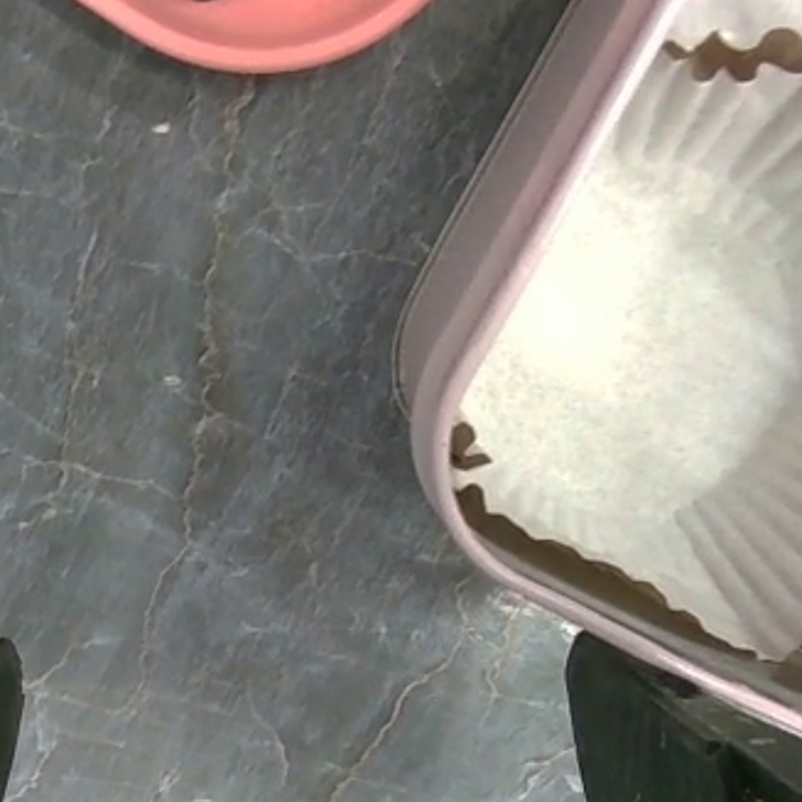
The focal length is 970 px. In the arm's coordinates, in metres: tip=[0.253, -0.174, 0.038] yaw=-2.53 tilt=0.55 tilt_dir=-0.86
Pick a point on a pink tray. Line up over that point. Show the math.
Pink tray: pixel (329, 3)
Spot straight below the gripper: (303, 591)
Gap right in the image ≈ 0.004 m
Gap up in the image ≈ 0.093 m
Image right, in the arm's axes = (cos(yaw), sin(yaw)) = (cos(-2.53), sin(-2.53)) = (-0.819, -0.574)
Image up, in the arm's axes = (-sin(yaw), cos(yaw)) = (0.574, -0.819)
Move = gap right × image right + gap up × image up = 0.004 × (-0.819, -0.574) + 0.093 × (0.574, -0.819) = (0.050, -0.078) m
Goal = tip + move = (0.253, -0.174) + (0.050, -0.078) = (0.303, -0.252) m
Length of the move = √(0.050² + (-0.078)²) = 0.093 m
Already lined up (within 0.02 m)? 0.093 ≥ 0.02, so no
